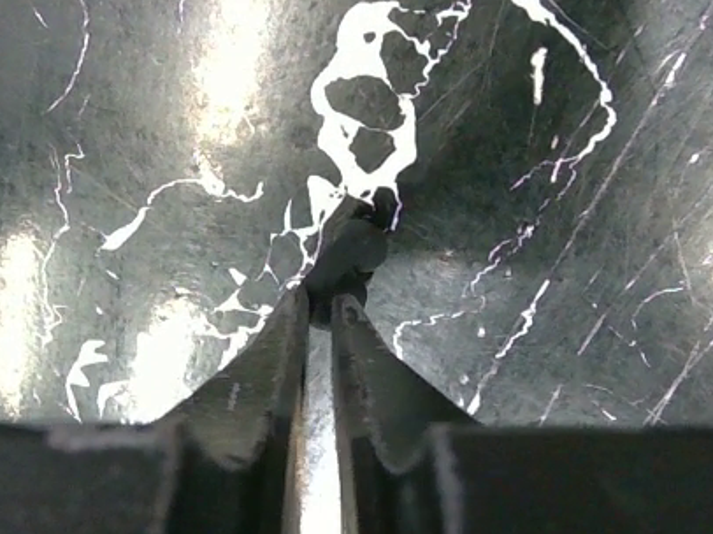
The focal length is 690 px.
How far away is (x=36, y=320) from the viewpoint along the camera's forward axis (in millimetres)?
198

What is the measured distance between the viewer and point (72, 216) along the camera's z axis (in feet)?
0.580

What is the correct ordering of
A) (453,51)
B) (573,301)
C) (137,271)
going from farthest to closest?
(137,271), (573,301), (453,51)

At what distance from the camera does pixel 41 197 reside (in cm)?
17.6

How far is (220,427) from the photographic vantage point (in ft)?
0.256

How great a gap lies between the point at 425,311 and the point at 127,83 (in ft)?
0.290

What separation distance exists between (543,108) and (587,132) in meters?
0.010

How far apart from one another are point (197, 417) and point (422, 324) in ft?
0.309

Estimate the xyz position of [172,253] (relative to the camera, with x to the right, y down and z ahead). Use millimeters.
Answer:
(-47, -3, 176)

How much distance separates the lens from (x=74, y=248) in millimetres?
182

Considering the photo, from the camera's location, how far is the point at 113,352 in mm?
198

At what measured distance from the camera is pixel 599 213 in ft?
0.480

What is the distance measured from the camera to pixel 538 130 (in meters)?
0.140

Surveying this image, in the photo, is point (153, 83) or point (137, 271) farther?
point (137, 271)

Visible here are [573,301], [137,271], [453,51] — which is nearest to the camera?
[453,51]

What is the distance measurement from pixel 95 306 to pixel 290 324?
0.299 feet

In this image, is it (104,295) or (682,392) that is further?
(104,295)

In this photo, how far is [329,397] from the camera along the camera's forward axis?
7.40 inches

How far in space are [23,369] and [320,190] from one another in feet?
0.392

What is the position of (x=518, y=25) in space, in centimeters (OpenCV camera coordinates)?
(3.1, -4.6, 13.1)

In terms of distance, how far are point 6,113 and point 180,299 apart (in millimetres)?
64

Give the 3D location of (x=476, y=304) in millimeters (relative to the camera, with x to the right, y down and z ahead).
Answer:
(28, 9, 164)
